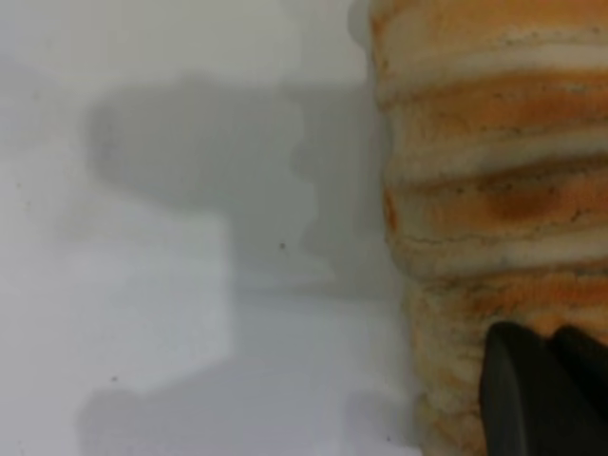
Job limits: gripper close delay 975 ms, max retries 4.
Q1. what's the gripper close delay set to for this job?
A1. The gripper close delay is set to 975 ms.

Q2. If I drew a straight line from the bread near (x=494, y=210) to the point at (x=325, y=59), how long would it be (centimeters)? Round it.
A2. 6 centimetres

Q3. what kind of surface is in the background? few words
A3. A pale, whitish surface with shadows

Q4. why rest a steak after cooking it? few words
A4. So it keeps more of its juices

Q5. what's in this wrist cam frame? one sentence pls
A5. A blurry close-up of a ridged, orange-brown and cream item that looks like food, on a pale surface with dark gripper tips at the lower right.

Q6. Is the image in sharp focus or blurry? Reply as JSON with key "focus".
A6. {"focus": "blurry"}

